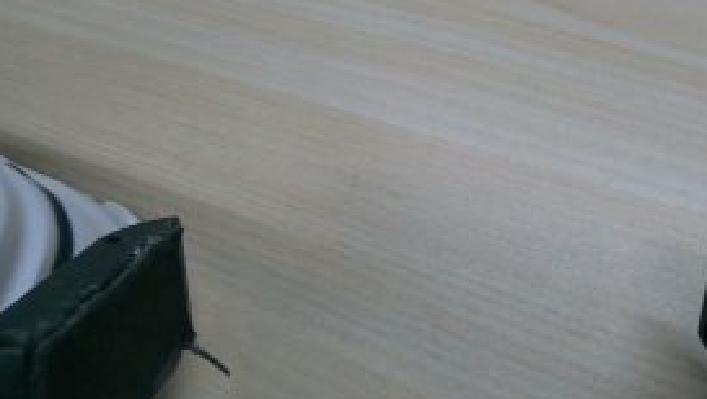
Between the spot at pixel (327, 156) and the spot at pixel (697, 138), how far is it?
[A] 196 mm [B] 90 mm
B

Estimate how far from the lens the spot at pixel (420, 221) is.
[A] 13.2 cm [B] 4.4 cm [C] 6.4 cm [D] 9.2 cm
A

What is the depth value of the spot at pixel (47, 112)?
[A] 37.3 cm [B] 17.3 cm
B

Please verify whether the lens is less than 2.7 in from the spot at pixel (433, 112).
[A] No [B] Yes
A

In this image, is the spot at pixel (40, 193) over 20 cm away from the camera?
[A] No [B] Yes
A

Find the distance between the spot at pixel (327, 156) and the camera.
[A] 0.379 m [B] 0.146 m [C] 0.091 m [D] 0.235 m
B

